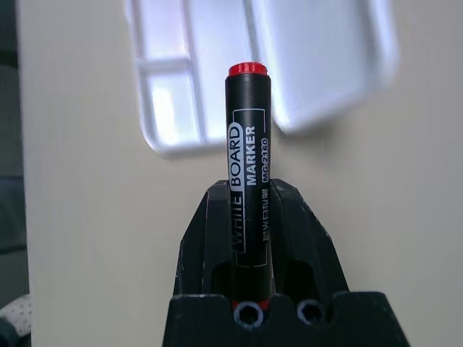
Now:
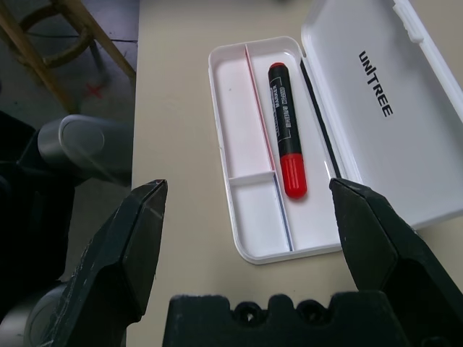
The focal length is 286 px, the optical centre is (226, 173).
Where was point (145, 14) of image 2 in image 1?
out of view
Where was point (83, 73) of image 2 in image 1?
out of view
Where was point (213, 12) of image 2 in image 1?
out of view
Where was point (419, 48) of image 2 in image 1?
out of view
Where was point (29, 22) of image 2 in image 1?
out of view
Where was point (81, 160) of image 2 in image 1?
out of view
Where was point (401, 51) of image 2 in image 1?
out of view
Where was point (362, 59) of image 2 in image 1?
out of view
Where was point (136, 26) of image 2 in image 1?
out of view
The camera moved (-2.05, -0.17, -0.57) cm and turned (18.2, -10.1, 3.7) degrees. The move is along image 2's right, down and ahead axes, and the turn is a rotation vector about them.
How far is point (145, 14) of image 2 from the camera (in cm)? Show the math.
Same point in image 1: out of view, so can't triangulate
Estimated depth ≈ 31.7 cm
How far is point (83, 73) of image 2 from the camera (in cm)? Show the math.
Same point in image 1: out of view, so can't triangulate
Estimated depth ≈ 137.1 cm
